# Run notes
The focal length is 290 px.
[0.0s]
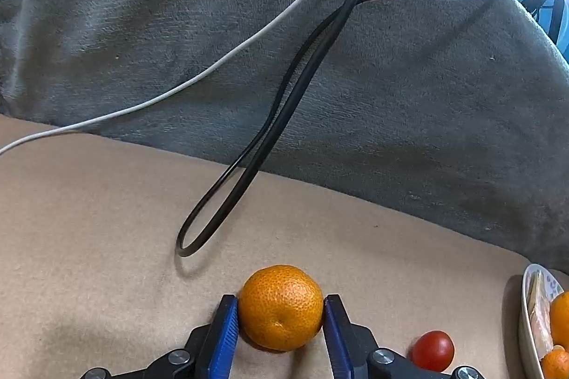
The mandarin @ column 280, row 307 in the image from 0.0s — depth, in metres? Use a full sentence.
The mandarin @ column 280, row 307 in the image from 0.0s has a depth from the camera of 0.106 m.
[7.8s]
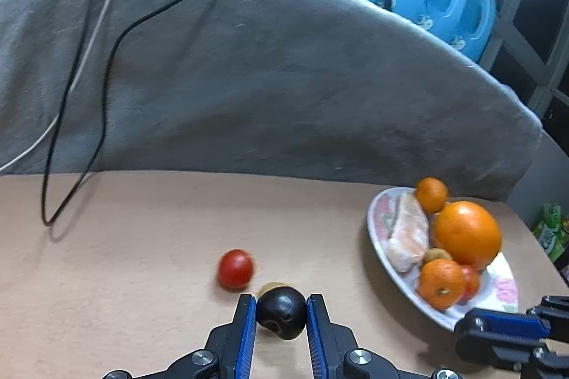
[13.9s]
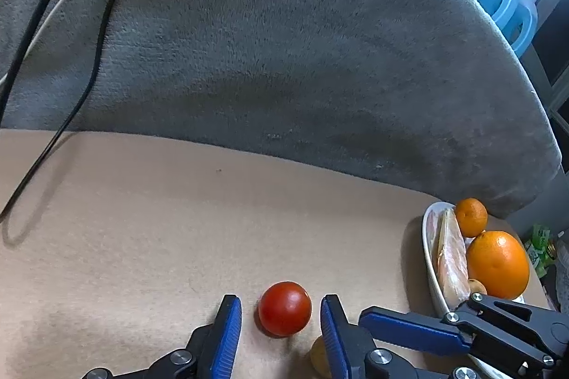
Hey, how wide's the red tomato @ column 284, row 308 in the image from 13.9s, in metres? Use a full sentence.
The real width of the red tomato @ column 284, row 308 in the image from 13.9s is roughly 0.027 m.
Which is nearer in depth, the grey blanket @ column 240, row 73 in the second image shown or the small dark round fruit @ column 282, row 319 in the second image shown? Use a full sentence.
Of the grey blanket @ column 240, row 73 in the second image shown and the small dark round fruit @ column 282, row 319 in the second image shown, the lower depth value goes to the small dark round fruit.
